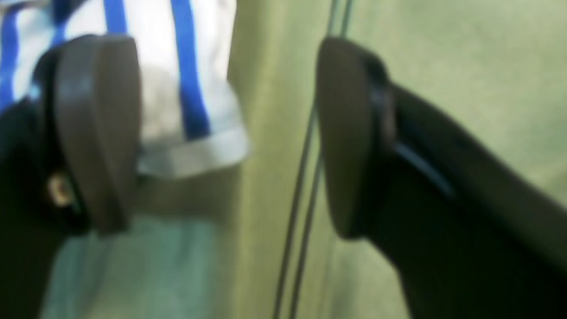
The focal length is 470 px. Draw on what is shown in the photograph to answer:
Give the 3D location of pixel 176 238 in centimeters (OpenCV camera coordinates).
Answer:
(-3.7, 2.7, 16.3)

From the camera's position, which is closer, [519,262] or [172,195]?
[519,262]

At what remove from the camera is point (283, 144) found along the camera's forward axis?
169 millimetres

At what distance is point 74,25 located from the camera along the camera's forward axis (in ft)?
0.407

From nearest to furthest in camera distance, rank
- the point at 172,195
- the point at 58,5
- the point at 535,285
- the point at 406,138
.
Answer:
the point at 535,285, the point at 406,138, the point at 58,5, the point at 172,195

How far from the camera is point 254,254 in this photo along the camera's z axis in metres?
0.170

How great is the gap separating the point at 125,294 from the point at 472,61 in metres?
0.150

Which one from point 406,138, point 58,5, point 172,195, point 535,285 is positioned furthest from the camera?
point 172,195

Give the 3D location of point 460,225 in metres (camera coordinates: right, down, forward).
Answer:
(0.025, 0.009, 0.073)

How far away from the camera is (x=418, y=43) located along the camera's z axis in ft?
0.582

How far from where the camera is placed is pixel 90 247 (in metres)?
0.156

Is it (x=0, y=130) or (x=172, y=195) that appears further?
(x=172, y=195)

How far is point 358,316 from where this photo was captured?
181 mm

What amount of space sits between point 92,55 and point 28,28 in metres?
0.061

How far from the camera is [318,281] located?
0.176 meters

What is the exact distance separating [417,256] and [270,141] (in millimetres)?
90

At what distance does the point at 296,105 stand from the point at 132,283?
0.083 meters

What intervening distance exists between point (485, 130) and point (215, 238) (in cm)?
10.8

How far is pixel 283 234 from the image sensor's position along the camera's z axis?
172 millimetres

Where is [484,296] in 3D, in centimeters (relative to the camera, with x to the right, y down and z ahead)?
(2.7, 1.8, 7.1)

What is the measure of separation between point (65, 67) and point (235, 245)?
10.2 cm

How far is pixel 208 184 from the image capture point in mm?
163

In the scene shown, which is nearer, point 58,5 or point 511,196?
point 511,196
